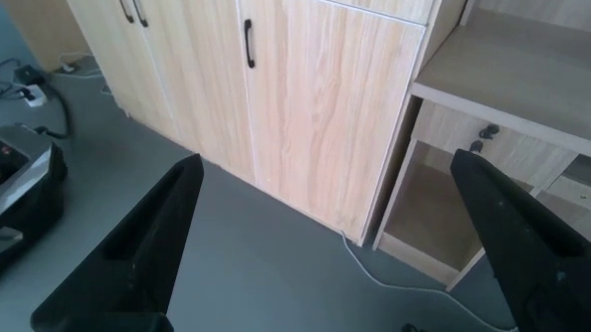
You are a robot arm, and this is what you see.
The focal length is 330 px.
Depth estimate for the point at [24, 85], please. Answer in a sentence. The range from the camera to the point at [24, 85] is 1445 millimeters.
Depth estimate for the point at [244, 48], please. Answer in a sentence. The range from the camera to the point at [244, 48] is 781 millimeters.
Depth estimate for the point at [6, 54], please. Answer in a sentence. The range from the camera to the point at [6, 54] is 1675 millimeters.
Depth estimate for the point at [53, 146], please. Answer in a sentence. The range from the camera to the point at [53, 146] is 1039 millimeters.
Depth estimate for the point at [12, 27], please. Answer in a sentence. The range from the camera to the point at [12, 27] is 1810 millimeters.
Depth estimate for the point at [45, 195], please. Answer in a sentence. The range from the camera to the point at [45, 195] is 999 millimeters.
